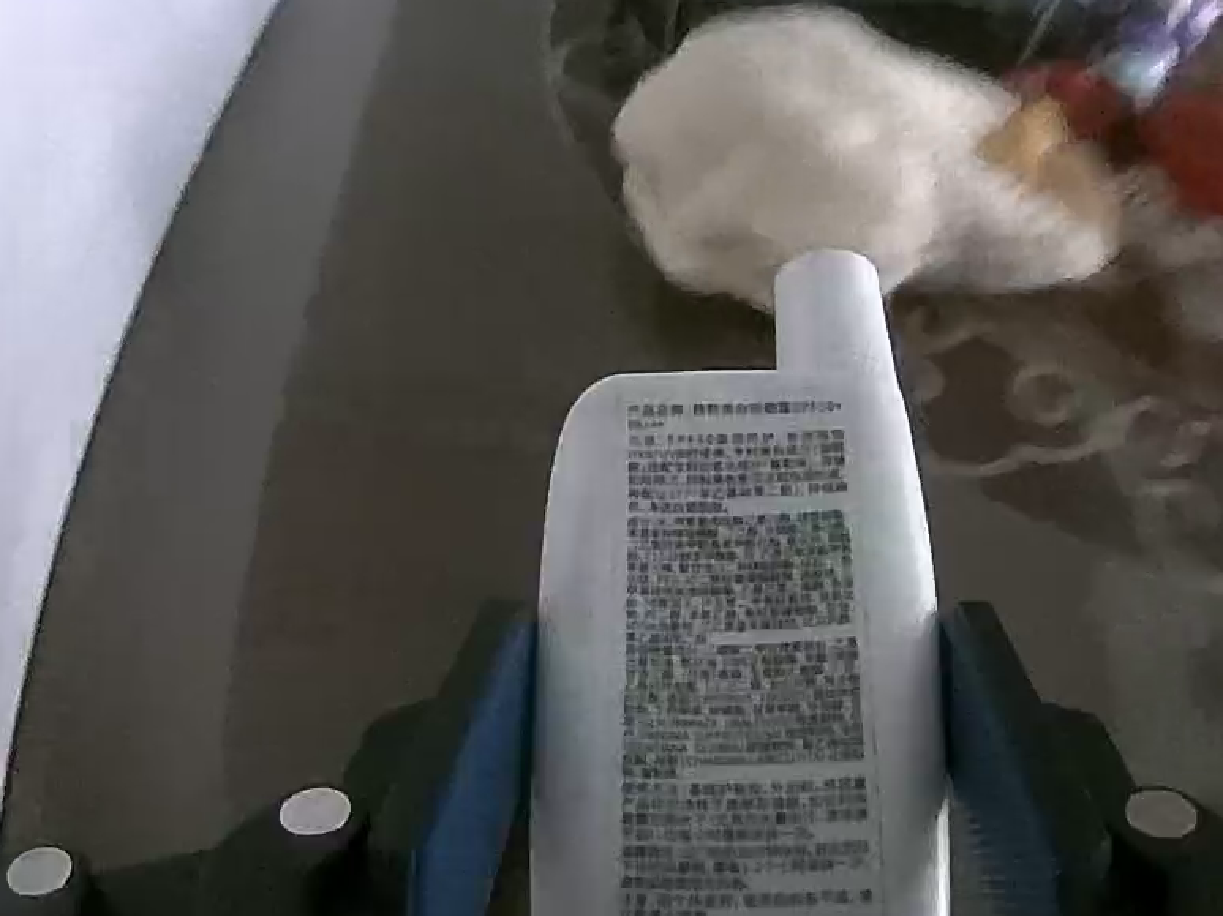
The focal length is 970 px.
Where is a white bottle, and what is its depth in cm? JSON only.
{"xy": [738, 727], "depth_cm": 10.7}
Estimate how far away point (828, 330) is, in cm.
14.1
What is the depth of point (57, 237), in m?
0.14
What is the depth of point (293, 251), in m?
0.19
